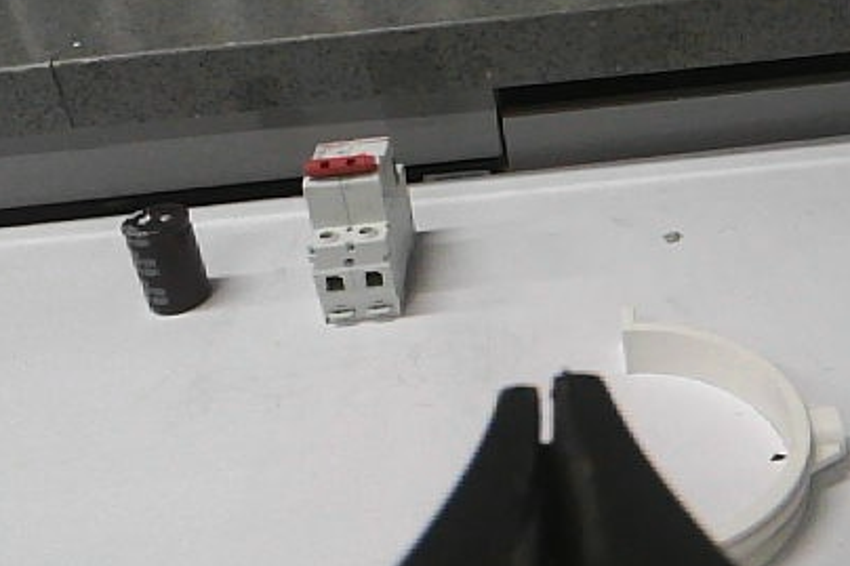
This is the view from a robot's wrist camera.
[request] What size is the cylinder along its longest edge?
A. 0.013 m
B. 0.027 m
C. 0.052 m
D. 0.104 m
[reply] C
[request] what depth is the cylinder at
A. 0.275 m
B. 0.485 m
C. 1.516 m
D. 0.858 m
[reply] B
